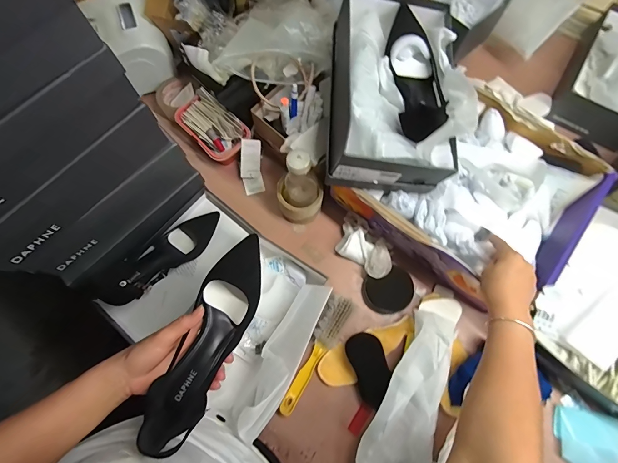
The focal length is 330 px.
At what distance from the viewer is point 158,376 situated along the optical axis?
0.40 metres

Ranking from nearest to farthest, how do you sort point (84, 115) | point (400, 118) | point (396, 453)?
point (84, 115) < point (400, 118) < point (396, 453)

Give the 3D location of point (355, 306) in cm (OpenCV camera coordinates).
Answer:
(9.0, 14.6, 64.9)

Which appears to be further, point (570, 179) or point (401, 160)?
point (570, 179)

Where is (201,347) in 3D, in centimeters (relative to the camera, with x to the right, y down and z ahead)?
(-14.1, 15.1, 43.4)

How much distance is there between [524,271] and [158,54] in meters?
0.82

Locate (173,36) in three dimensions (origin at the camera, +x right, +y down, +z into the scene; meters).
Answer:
(-0.303, -0.436, 0.740)

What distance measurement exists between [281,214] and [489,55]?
0.71 m

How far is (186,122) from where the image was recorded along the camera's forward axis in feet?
2.40

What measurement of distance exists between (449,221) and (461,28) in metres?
0.34

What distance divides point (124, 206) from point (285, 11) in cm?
49.8

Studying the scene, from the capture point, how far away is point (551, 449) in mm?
574

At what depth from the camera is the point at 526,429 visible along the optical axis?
12.19 inches

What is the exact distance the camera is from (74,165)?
0.43 meters

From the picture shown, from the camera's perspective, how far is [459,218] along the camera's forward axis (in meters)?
0.59

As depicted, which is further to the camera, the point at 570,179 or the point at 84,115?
the point at 570,179

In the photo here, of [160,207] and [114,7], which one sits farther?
[114,7]

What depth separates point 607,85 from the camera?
0.74 m

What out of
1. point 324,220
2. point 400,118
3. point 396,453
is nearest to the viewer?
point 400,118

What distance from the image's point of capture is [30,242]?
0.46 meters

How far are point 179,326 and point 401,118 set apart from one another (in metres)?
0.42

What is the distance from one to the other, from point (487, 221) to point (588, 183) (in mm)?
190

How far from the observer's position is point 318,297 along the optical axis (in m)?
0.54
